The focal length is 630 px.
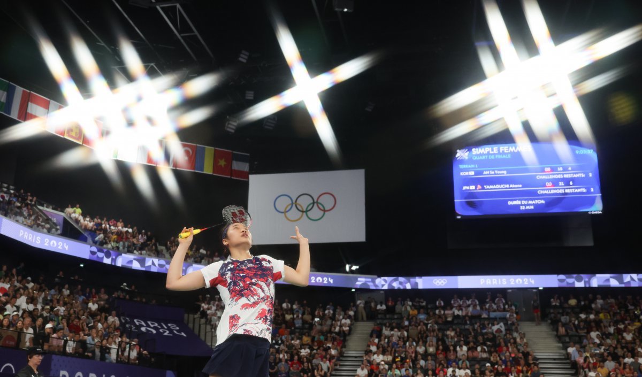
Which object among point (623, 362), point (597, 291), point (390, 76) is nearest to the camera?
point (623, 362)

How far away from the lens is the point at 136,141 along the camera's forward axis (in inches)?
1126

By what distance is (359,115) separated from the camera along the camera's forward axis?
30.1 meters

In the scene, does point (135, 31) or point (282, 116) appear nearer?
point (135, 31)

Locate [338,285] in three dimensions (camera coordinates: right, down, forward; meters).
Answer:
(0.85, 4.60, 29.55)

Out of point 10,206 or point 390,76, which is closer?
point 10,206

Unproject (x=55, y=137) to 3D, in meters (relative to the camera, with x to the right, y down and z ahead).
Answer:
(-11.67, -2.26, 27.47)

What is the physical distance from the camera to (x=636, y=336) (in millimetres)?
23781

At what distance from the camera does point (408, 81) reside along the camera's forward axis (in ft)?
85.9

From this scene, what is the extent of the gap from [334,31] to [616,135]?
1547cm

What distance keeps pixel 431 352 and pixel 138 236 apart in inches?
554

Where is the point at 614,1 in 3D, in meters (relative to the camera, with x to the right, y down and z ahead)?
(9.32, -5.95, 19.86)

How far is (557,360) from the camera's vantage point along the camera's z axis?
24.4m

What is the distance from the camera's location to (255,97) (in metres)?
28.1

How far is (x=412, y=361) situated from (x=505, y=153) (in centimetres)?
944

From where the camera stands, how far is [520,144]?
85.3 feet

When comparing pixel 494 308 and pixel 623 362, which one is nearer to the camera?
pixel 623 362

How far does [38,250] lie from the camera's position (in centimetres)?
2341

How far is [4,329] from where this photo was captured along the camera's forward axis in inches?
542

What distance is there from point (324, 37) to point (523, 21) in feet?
21.8

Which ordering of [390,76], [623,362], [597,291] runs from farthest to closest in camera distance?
[597,291], [390,76], [623,362]

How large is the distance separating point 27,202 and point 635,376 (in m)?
21.7

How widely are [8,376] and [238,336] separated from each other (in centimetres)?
1184
